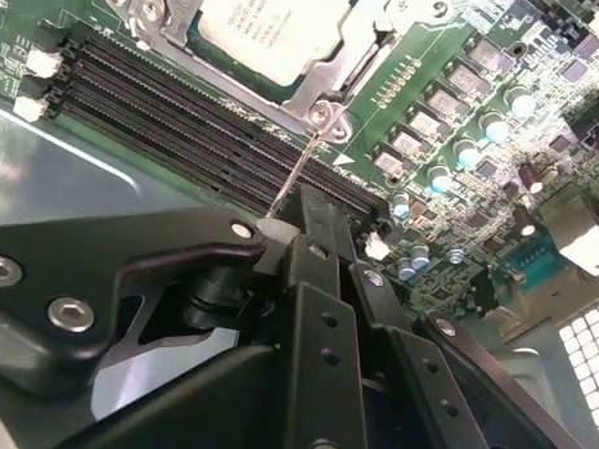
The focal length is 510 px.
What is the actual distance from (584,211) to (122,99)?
0.611ft

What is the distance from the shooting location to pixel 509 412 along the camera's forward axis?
0.10 m

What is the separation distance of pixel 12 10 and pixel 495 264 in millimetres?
229

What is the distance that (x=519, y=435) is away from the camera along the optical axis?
0.10 metres

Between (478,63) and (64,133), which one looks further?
(64,133)

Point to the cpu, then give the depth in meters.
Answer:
(274,7), 0.169 meters

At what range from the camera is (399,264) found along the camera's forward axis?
0.25 m

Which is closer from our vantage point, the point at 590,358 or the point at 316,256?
the point at 316,256

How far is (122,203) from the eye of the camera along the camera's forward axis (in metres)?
0.21

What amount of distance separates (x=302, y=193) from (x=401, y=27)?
0.07 metres

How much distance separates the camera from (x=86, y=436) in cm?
6.1

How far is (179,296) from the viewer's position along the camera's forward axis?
0.11 meters

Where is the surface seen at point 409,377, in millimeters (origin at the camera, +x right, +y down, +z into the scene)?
(20, 27, 91)

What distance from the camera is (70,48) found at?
17.7 cm

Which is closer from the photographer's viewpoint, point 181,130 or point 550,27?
point 550,27

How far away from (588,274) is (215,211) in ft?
0.57

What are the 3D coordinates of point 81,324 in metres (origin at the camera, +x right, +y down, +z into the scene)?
(-0.031, 0.014, 0.070)

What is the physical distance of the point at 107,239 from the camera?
3.49 inches
